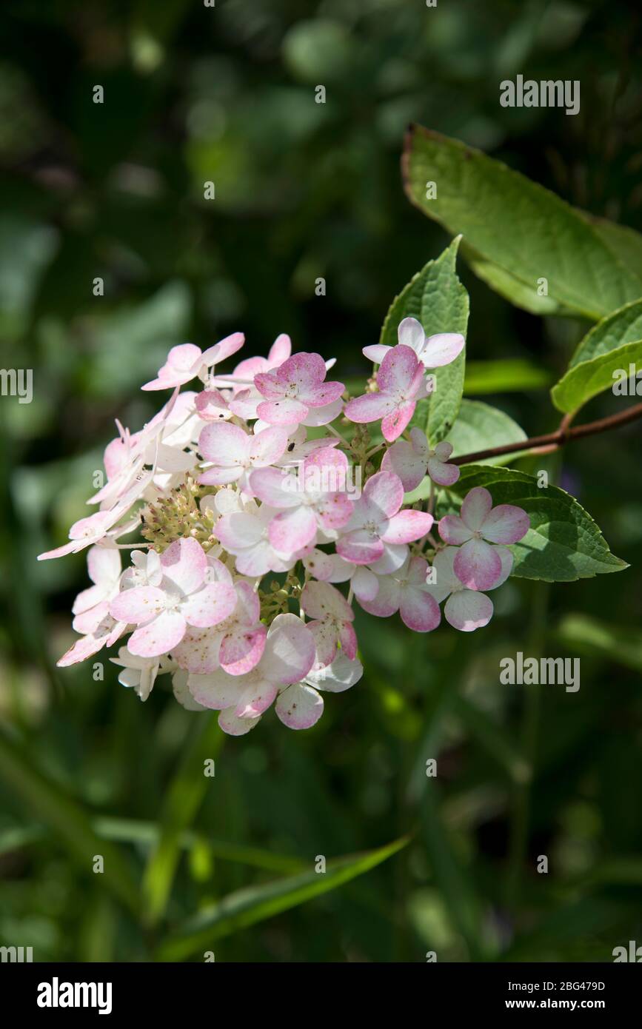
In terms of distance from the camera, does the spot at pixel <540, 215> exceed the pink-tipped petal near <288, 651>? Answer: Yes
Give me the depth of the pointed green leaf near <549, 527>. [m] Digits only. Answer: 0.399
Depth of the four-petaled flower near <261, 678> from the viewer, in m? Digits only. Answer: 0.388
The four-petaled flower near <261, 678> is how far from the pointed green leaf near <549, 527>, in m? Digits only. Answer: 0.090
